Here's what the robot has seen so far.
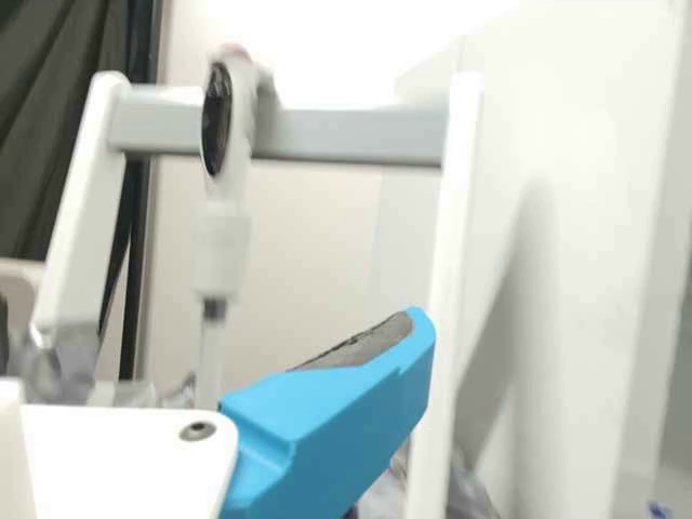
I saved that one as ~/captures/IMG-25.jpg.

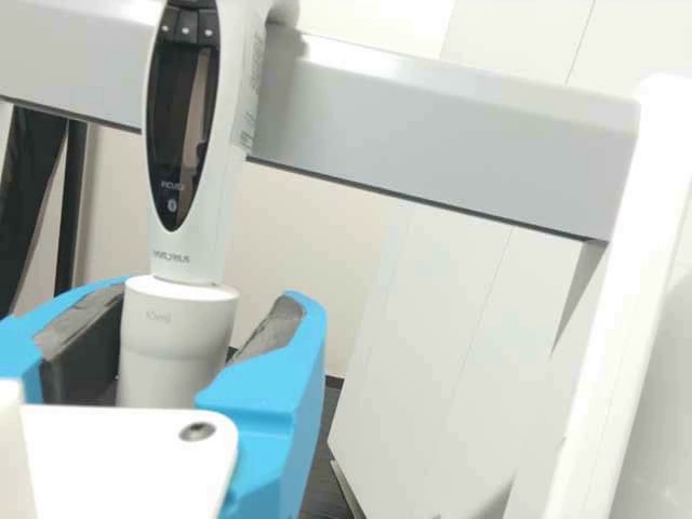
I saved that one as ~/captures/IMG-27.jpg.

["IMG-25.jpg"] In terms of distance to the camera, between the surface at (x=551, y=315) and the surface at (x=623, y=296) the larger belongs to the surface at (x=551, y=315).
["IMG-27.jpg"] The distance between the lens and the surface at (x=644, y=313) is 6.4 inches.
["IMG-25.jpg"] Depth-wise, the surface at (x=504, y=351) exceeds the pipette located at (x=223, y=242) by 1.9 inches.
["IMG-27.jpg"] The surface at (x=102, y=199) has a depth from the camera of 43.8 inches.
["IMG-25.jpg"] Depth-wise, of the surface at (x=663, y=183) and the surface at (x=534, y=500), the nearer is the surface at (x=663, y=183).
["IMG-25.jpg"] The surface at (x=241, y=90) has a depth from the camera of 12.3 inches.
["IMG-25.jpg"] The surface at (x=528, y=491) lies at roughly 12.5 inches from the camera.
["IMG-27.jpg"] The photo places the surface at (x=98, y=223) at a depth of 44.5 inches.
